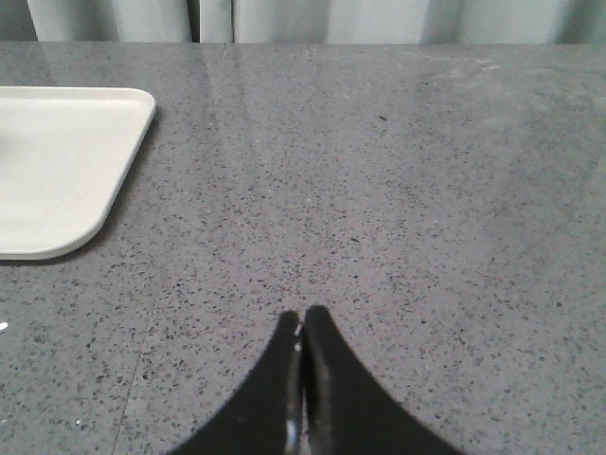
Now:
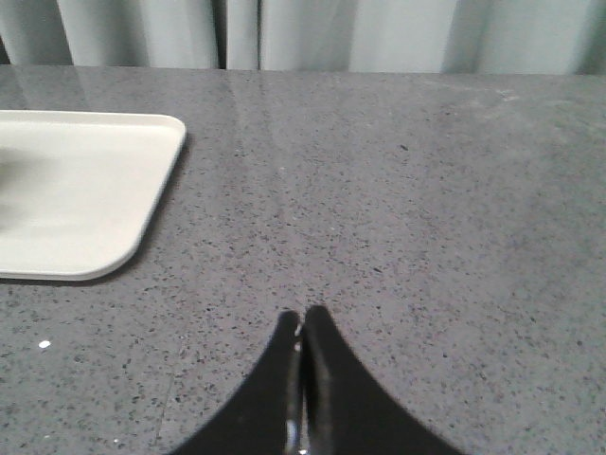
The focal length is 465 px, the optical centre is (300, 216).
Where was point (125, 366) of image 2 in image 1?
[89, 345]
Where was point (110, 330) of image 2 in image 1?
[73, 309]
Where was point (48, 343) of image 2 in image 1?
[6, 325]
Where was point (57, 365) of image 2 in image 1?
[15, 346]
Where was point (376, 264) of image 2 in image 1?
[353, 234]
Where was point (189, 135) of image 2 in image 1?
[160, 109]
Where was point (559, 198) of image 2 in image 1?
[538, 164]
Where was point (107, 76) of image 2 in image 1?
[73, 52]
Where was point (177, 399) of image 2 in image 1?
[144, 377]
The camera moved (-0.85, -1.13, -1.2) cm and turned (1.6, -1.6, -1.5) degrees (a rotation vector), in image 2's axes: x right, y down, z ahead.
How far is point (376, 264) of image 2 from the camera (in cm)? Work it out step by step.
Match in image 1: (353, 234)
Lens distortion: small
Without the rotation = (353, 234) rotated by (-1.6, 1.6, 1.5) degrees = (366, 249)
Shift in y = 249 − 264 = -15 px
Pixels from centre = 249 − 216 = 33 px
Depth = (focal length × move down − pixels from centre × move ahead) ÷ shift = (465 × (-1.13) − 33 × (-1.2)) ÷ (-15) = (-525.45 − (-39.6)) ÷ (-15) = -485.85 ÷ (-15) = 32.4 cm
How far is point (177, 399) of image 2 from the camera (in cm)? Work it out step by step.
Match in image 1: (144, 377)
Lens distortion: small
Without the rotation = (144, 377) rotated by (-1.6, 1.6, 1.5) degrees = (153, 386)
Shift in x = 153 − 177 = -24 px
Pixels from centre = 153 − 300 = -147 px
Depth = (focal length × move right − pixels from centre × move ahead) ÷ shift = (465 × (-0.85) − (-147) × (-1.2)) ÷ (-24) = (-395.25 − 176.4) ÷ (-24) = -571.65 ÷ (-24) = 23.8 cm
